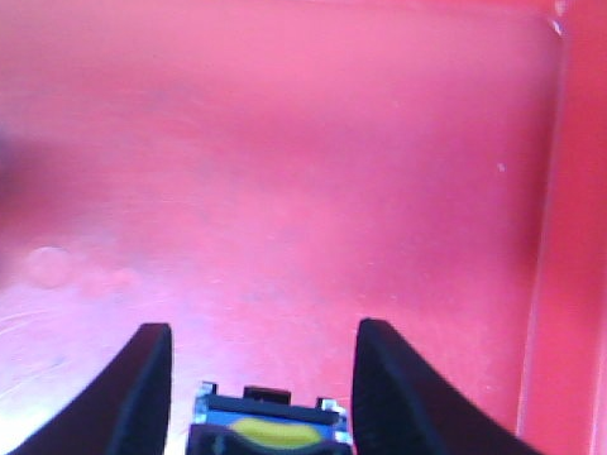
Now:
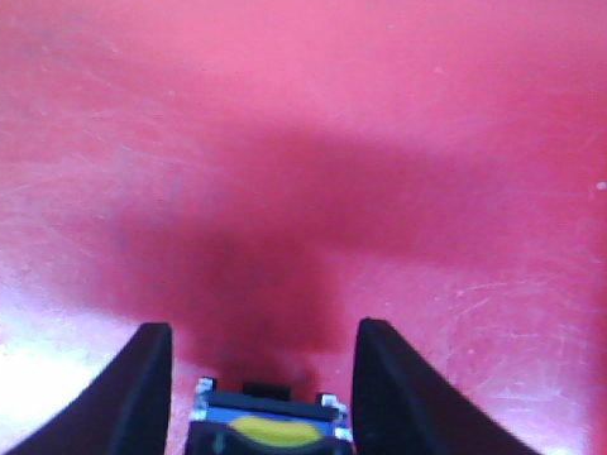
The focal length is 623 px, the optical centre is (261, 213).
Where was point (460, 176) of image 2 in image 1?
[414, 168]
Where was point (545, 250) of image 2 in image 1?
[472, 212]
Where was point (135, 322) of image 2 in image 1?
[214, 269]
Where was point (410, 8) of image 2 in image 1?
[375, 68]
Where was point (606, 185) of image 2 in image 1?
[503, 168]
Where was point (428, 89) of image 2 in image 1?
[389, 116]
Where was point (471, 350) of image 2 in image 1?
[429, 279]
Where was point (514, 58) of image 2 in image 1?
[441, 94]
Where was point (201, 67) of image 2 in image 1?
[250, 110]
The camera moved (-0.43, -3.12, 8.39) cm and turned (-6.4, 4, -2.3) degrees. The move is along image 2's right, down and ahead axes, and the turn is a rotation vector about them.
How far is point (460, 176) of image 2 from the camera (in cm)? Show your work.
Same point in image 1: (414, 168)
Lens distortion: small
Corrected for the turn = (414, 168) rotated by (6.4, -4, 2.3) degrees = (373, 104)
Disparity in x = 373 - 460 = -87 px
Pixels from centre = 373 - 261 = 112 px
Depth = (focal length * move right - pixels from centre * move ahead) / disparity = (623 * (-0.43) - 112 * 8.39) / (-87) = (-267.89 - 939.68) / (-87) = -1207.57 / (-87) = 13.9 cm
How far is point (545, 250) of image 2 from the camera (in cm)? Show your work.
Same point in image 1: (472, 212)
Lens distortion: small
Corrected for the turn = (472, 212) rotated by (6.4, -4, 2.3) degrees = (427, 150)
Disparity in x = 427 - 545 = -118 px
Pixels from centre = 427 - 261 = 166 px
Depth = (focal length * move right - pixels from centre * move ahead) / disparity = (623 * (-0.43) - 166 * 8.39) / (-118) = (-267.89 - 1392.74) / (-118) = -1660.63 / (-118) = 14.1 cm
